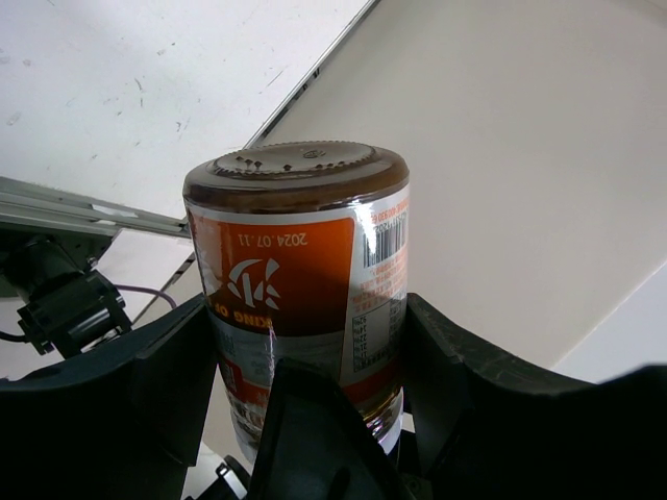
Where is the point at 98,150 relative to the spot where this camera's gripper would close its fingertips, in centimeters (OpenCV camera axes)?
(-23.6, -12.6, 28.1)

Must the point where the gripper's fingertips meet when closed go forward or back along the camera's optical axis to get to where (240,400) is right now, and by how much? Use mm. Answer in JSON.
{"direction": "back", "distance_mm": 34}

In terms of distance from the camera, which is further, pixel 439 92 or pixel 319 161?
pixel 439 92

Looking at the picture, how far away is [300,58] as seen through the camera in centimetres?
57.3

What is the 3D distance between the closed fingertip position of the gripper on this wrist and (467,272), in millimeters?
541

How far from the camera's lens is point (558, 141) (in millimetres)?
619

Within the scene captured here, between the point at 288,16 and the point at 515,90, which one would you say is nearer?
the point at 288,16

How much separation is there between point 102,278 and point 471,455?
17.33 inches

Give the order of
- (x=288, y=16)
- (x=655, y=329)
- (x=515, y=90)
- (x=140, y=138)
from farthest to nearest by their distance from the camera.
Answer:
1. (x=515, y=90)
2. (x=655, y=329)
3. (x=288, y=16)
4. (x=140, y=138)

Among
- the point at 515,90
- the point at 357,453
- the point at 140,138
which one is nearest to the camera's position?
the point at 357,453

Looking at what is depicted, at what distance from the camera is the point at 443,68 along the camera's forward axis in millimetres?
671

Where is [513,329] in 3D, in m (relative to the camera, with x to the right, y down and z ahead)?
(0.284, 0.115, 0.616)

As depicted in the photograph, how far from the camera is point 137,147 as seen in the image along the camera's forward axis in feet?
1.530

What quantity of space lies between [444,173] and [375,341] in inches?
23.60

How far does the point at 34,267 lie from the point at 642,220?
0.776 meters

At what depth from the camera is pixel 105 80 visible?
14.89 inches

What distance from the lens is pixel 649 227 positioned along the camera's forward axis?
0.576 metres

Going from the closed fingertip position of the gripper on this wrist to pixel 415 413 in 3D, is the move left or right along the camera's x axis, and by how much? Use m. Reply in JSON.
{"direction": "right", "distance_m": 0.031}

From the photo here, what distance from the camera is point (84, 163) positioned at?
42.9 centimetres

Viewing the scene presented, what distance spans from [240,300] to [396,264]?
1.61 inches

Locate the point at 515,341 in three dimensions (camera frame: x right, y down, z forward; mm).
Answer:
(286, 131, 613)

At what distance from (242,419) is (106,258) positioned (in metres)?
0.544

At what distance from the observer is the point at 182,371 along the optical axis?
0.352 feet

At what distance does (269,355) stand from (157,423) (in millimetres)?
29

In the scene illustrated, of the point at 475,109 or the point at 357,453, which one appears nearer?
the point at 357,453

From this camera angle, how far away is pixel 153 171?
0.517 m

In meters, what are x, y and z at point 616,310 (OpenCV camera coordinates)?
(0.416, 0.082, 0.579)
